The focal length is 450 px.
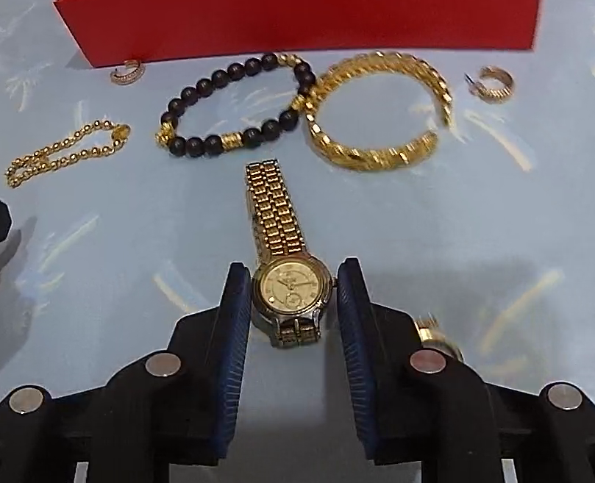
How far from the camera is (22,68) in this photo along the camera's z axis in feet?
0.85

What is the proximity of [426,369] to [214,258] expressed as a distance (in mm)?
89

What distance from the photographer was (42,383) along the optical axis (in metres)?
0.14

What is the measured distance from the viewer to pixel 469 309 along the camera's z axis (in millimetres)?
124

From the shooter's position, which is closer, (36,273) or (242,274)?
(242,274)

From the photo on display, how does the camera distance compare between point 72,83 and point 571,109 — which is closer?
point 571,109

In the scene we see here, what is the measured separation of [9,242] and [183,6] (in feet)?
0.44

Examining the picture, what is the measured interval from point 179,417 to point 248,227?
0.09 meters

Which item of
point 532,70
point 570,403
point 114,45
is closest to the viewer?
point 570,403

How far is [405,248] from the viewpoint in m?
0.14

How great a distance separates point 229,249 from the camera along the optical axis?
15.1cm

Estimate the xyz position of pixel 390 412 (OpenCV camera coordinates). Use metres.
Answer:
(0.016, 0.030, 0.074)

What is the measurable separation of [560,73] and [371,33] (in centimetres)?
8.5

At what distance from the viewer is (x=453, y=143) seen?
155 millimetres

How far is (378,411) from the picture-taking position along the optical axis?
0.07 m

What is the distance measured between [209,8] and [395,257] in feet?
0.45

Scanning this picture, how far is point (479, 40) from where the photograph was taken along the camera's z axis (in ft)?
0.56

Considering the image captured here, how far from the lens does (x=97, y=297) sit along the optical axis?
150 millimetres

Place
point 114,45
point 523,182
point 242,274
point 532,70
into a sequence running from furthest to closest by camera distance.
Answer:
point 114,45 → point 532,70 → point 523,182 → point 242,274

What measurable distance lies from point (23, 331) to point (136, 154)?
8.8 centimetres

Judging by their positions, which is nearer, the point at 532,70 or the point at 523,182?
the point at 523,182

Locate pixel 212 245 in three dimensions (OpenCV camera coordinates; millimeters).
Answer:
(-29, 2, 153)

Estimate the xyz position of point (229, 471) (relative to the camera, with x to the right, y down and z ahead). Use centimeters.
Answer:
(-1.8, 6.4, 11.3)
